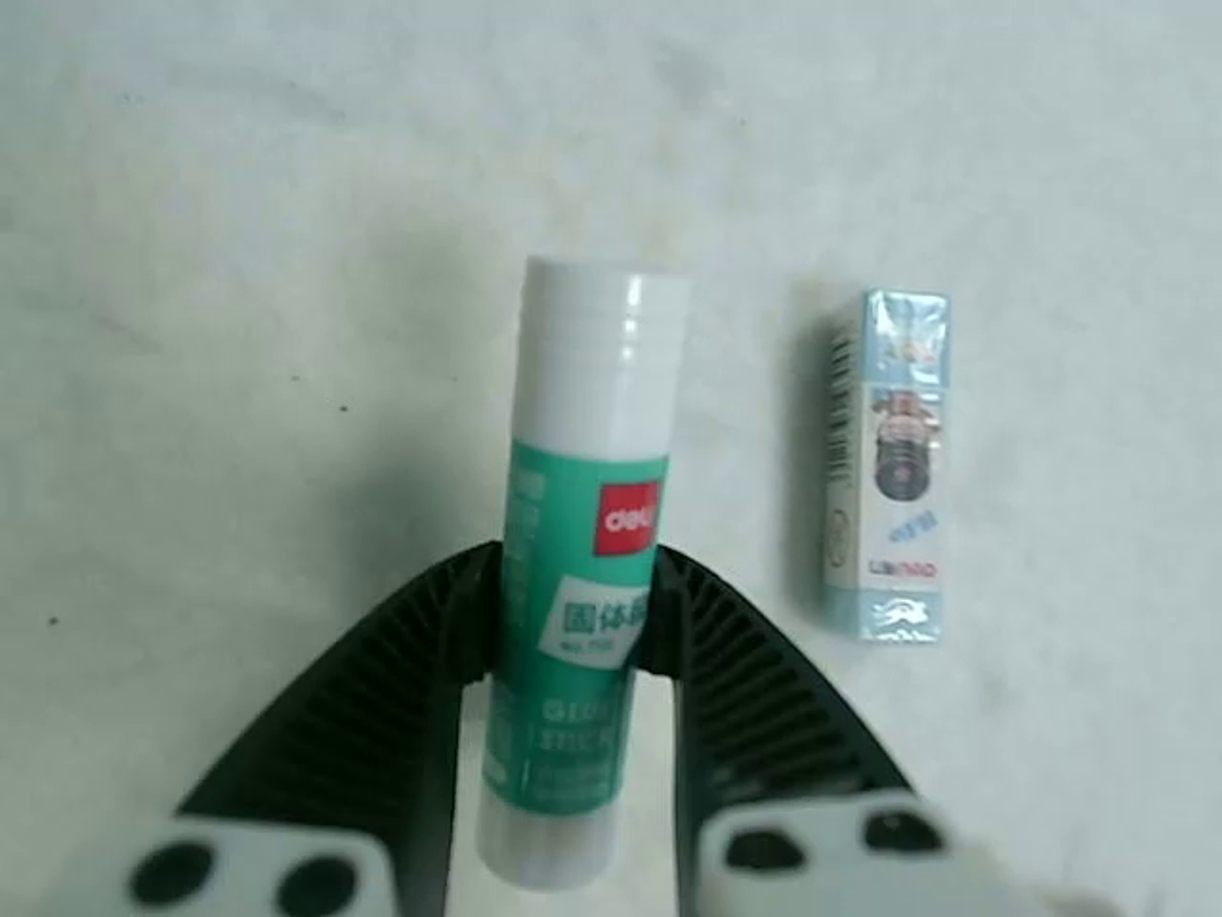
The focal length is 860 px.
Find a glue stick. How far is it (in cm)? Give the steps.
Location: (589, 478)
Endpoints: (501, 571), (649, 584)
Span in the image = sqrt((649 - 501)^2 + (584 - 571)^2) = 149 px
Real span: about 2.0 cm
Distance from the camera = focal length * real span / span in the image = 860 * 2.0 / 149 = 11.5 cm
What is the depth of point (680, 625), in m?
0.113
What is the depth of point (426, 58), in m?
0.159
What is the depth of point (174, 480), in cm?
14.4
